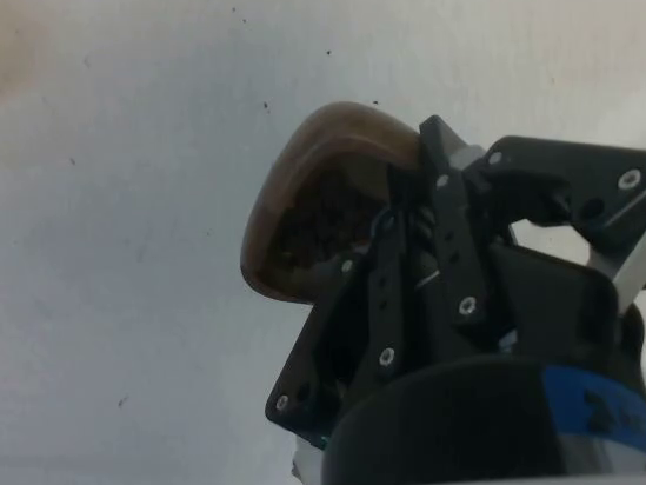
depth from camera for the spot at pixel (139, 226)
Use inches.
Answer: Approximately 19.6 inches.
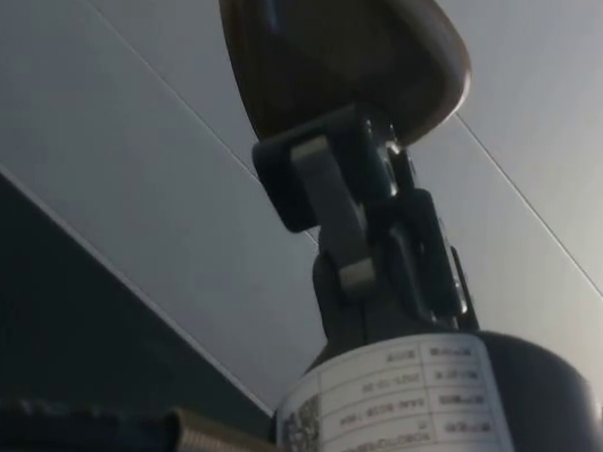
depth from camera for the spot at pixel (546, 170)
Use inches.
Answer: Approximately 55.1 inches.
